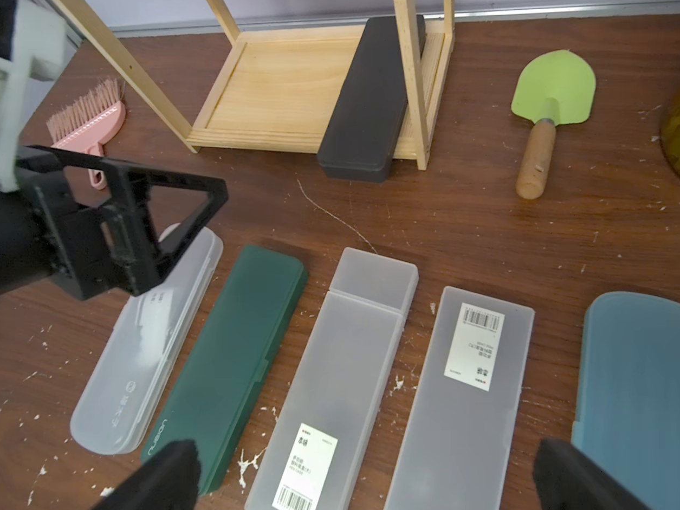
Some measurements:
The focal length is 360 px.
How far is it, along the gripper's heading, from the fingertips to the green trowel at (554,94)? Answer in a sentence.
Projected onto the approach axis, the distance from the fingertips to the green trowel at (554,94) comes to 0.343m.
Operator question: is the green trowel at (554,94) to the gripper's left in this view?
no
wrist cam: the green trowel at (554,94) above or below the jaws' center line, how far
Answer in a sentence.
Looking through the wrist camera, the vertical separation between the gripper's forward line and the green trowel at (554,94) is 0.058m up.
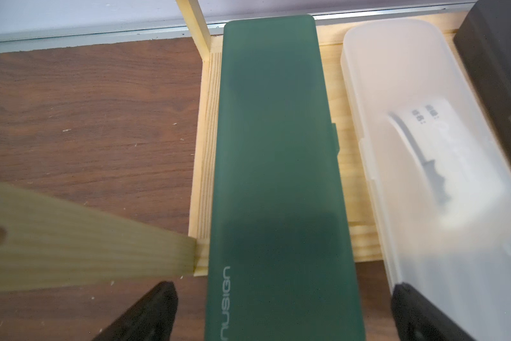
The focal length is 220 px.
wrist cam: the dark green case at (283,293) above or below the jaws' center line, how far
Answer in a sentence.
Looking through the wrist camera, the vertical separation between the gripper's forward line and the dark green case is 0.004m down.
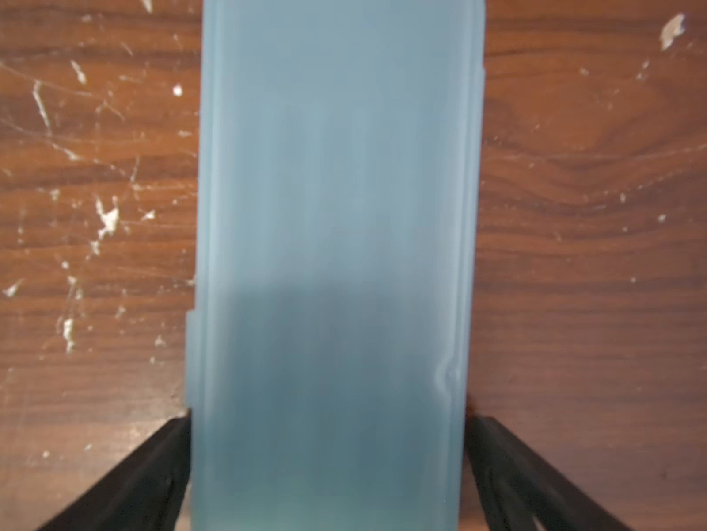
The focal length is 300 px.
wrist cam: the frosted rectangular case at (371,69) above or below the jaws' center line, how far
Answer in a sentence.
Looking through the wrist camera, the vertical separation between the gripper's forward line and the frosted rectangular case is 0.098m up.
